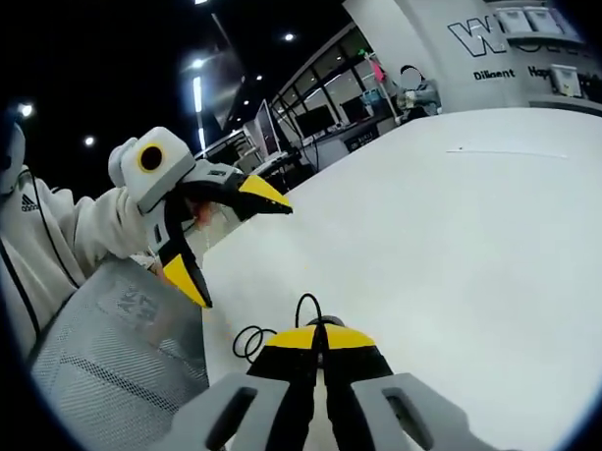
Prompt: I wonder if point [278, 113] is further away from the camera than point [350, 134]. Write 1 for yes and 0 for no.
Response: 1

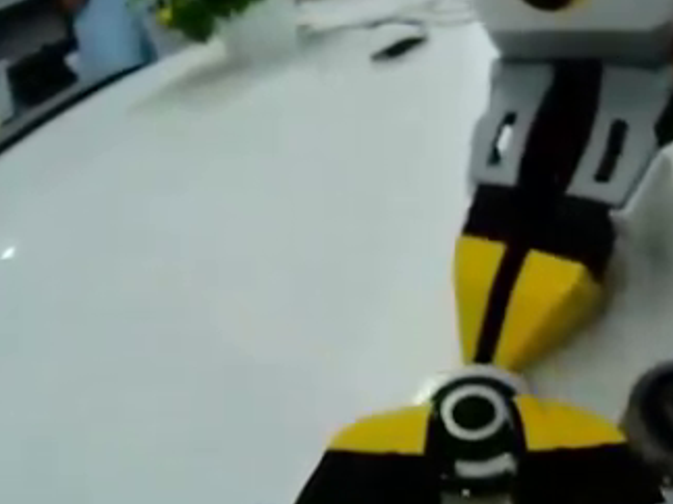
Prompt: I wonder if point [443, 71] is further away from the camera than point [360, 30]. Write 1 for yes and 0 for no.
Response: 0

